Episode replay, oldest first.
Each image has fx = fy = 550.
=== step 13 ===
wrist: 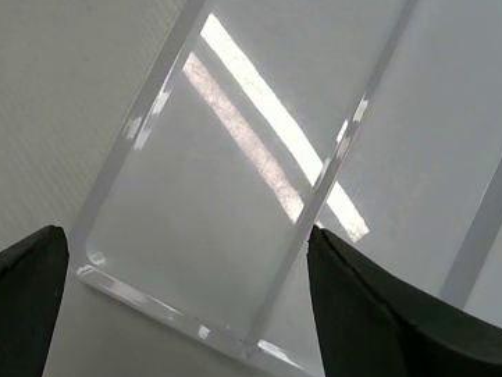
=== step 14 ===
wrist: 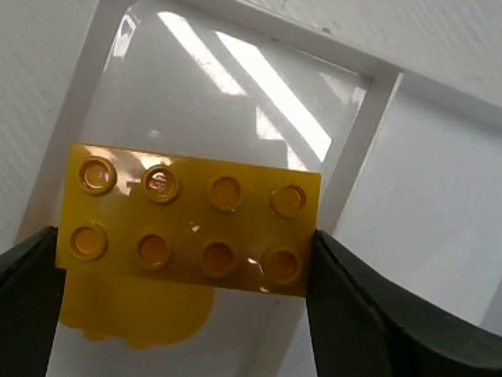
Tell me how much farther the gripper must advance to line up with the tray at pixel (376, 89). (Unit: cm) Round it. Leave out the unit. 7
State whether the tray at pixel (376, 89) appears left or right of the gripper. right
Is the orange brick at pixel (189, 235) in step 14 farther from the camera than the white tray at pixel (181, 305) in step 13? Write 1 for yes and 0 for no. 0
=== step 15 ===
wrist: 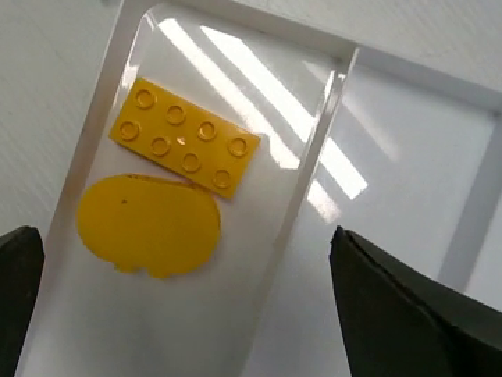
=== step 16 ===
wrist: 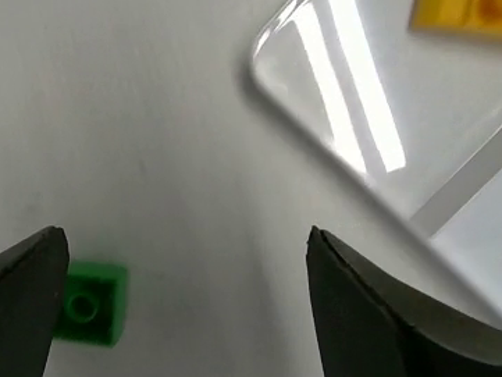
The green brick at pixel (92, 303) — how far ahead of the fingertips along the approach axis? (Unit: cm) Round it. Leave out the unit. 3
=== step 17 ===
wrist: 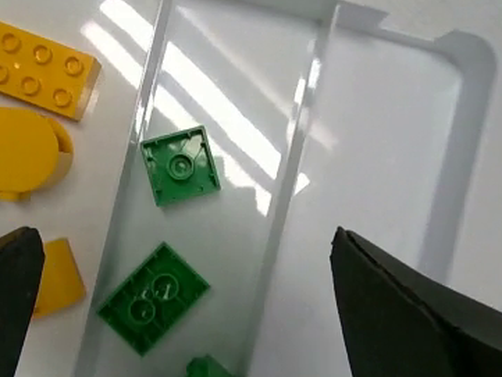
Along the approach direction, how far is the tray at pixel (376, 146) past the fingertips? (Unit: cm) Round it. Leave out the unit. 11
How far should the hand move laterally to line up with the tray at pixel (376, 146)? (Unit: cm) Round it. 9 to the right
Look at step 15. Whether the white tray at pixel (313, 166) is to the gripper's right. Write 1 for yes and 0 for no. 1
